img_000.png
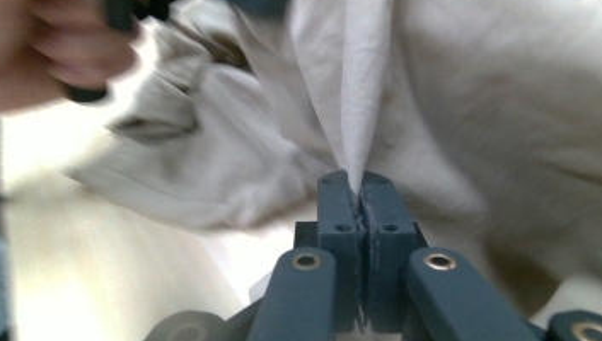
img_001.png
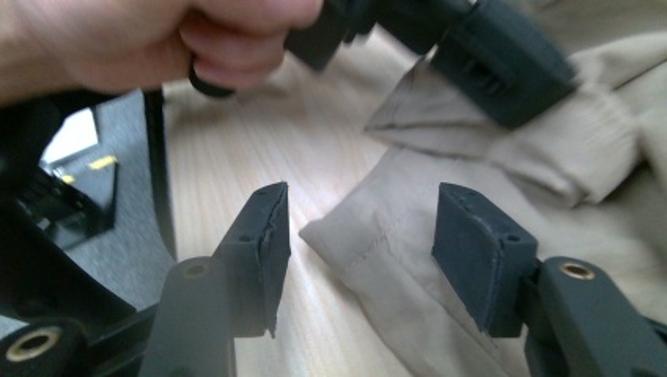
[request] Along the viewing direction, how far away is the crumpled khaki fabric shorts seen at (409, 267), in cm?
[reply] 10 cm
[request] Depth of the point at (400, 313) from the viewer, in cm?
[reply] 11 cm
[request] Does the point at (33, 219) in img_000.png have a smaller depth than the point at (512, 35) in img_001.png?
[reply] no
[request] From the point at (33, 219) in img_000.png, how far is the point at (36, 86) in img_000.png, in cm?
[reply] 11 cm
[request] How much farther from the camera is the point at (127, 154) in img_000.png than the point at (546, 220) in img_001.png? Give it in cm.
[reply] 16 cm
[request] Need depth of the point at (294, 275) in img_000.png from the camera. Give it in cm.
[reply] 6 cm
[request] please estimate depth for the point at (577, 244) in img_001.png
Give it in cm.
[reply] 10 cm
